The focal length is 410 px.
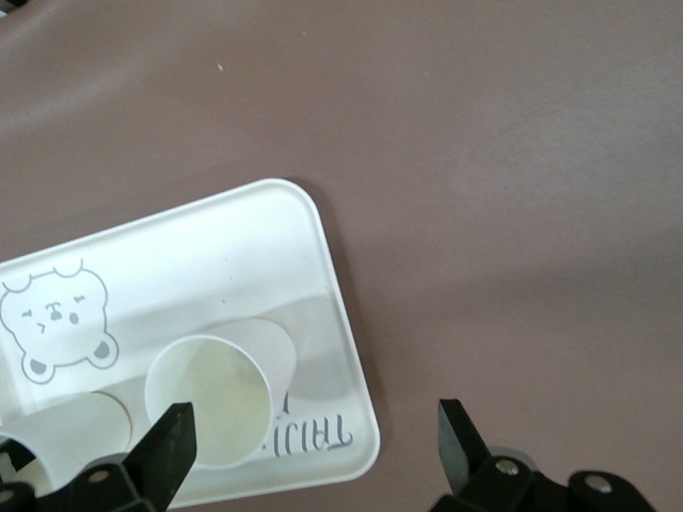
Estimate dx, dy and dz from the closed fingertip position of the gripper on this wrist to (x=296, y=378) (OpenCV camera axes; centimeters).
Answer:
(-2.4, 2.8, 13.8)

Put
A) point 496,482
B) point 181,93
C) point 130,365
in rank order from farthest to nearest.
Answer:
1. point 130,365
2. point 181,93
3. point 496,482

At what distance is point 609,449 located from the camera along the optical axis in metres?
0.27

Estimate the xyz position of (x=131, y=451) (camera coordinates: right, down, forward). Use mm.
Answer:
(-60, 55, 115)

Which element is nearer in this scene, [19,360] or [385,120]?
[385,120]

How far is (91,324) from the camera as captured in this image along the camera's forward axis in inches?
12.85

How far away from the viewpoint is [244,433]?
0.779ft

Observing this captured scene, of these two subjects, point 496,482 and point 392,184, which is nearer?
point 496,482

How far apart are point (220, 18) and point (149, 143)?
0.337ft

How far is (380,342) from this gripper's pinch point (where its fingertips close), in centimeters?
13.4

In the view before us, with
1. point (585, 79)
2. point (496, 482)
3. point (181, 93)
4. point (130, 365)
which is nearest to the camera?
point (496, 482)

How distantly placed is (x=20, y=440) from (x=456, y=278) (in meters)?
0.29

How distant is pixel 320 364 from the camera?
0.976 ft

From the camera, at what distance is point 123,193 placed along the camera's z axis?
1.028 feet

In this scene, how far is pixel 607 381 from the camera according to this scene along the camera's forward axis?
27.1cm

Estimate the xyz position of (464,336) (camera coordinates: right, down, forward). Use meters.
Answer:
(0.083, 0.054, 0.283)

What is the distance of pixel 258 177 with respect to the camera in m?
0.30

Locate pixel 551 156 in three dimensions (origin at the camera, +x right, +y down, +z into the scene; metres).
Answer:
(0.133, -0.065, 0.264)

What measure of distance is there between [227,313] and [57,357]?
15.7 cm

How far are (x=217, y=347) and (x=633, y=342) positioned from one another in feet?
0.92

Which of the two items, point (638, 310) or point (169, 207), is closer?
point (638, 310)

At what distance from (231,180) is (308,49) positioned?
10.6 centimetres

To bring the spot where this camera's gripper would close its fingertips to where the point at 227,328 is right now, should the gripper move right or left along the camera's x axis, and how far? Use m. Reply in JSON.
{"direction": "left", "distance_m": 0.065}

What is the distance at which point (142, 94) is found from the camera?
0.30 meters

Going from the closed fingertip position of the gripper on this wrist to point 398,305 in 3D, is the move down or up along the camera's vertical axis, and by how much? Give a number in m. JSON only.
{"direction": "up", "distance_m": 0.026}

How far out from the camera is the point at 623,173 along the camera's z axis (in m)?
0.26

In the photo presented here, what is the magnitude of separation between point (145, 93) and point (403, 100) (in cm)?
18.9
